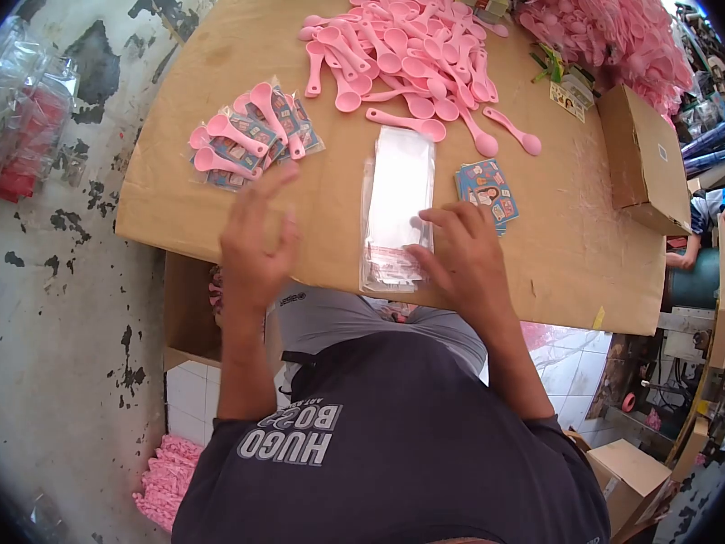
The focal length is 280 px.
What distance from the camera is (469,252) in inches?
10.54

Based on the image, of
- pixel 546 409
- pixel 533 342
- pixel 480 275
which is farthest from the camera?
pixel 533 342

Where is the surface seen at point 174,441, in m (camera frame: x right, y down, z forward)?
(-1.201, 1.109, 1.243)

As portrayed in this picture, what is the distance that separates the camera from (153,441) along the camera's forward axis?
1139 millimetres

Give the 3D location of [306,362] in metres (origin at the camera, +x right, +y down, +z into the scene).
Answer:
(-0.109, 0.176, 0.514)

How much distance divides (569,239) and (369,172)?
0.334m

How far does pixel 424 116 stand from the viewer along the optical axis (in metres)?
0.338

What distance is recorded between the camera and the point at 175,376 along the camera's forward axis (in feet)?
4.296

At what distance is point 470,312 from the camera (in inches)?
11.34

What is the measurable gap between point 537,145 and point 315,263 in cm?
39.6

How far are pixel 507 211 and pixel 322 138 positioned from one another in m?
0.278

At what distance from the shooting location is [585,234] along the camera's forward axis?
35.6 cm

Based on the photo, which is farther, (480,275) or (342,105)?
(342,105)

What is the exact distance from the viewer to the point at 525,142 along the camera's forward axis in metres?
0.352

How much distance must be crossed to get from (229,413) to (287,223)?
293 millimetres

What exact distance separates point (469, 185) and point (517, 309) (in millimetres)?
191

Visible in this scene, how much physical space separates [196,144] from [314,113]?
18.3 centimetres

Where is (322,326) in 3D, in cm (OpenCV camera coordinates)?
(-8.0, 11.1, 55.7)

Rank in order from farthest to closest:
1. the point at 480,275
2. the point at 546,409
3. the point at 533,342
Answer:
1. the point at 533,342
2. the point at 546,409
3. the point at 480,275

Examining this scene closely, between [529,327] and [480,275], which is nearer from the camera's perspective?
[480,275]

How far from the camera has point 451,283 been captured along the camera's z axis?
0.290 m

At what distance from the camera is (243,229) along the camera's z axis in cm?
23.0

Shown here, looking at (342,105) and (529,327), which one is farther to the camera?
(529,327)
